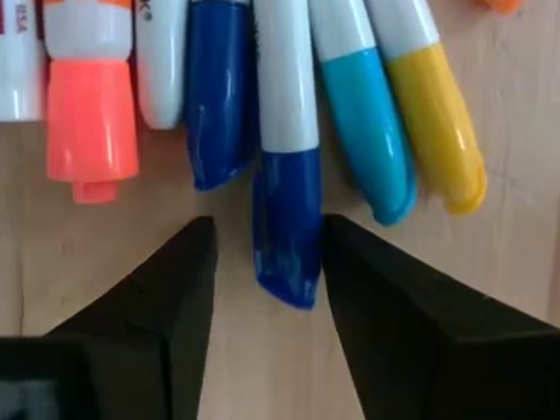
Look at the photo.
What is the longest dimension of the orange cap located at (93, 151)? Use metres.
It measures roughly 0.03 meters.
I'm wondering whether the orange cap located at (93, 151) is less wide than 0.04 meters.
yes
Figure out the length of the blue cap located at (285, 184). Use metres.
Probably 0.03 meters.
